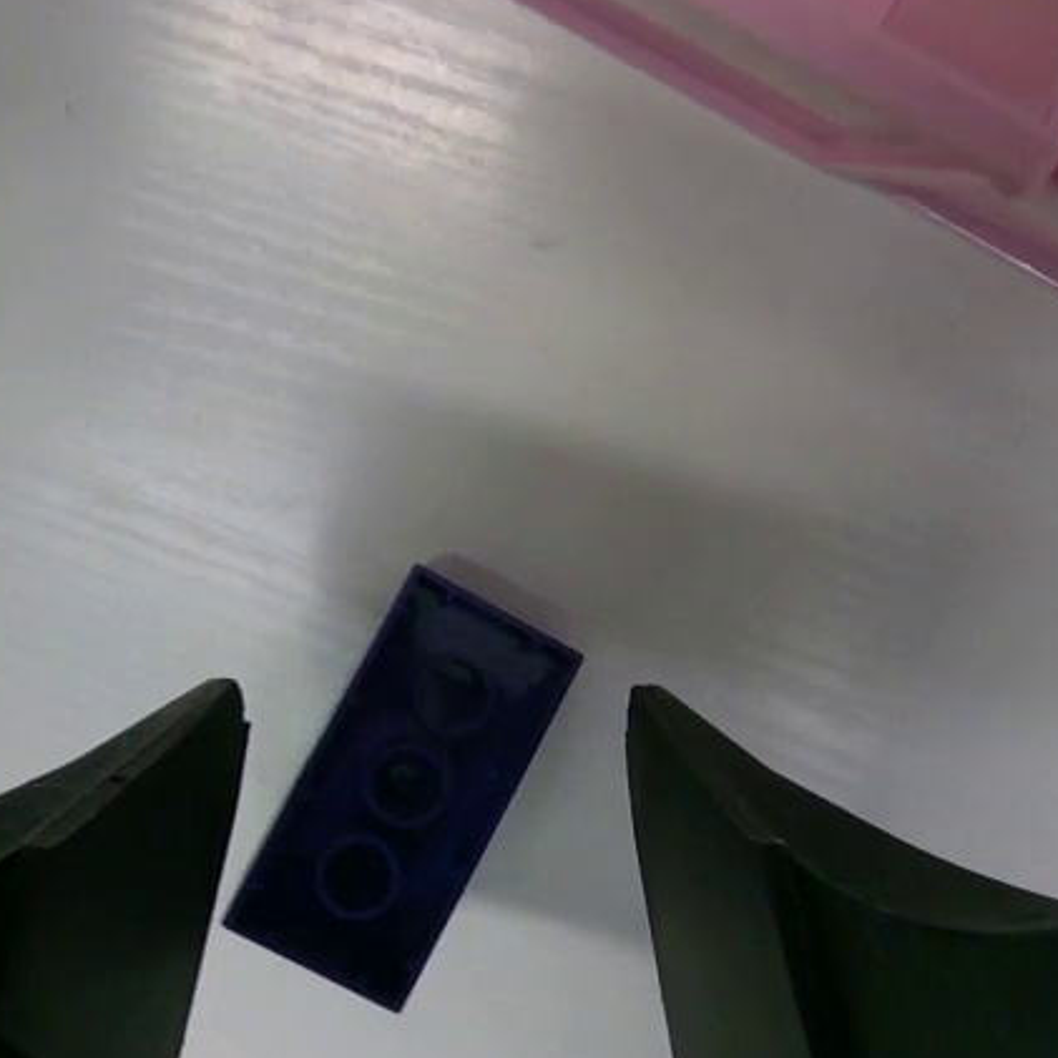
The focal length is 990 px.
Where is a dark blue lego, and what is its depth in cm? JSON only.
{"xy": [365, 863], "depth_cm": 15.9}
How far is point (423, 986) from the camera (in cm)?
20.4
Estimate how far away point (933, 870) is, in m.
0.081
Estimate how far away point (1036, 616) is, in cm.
15.7
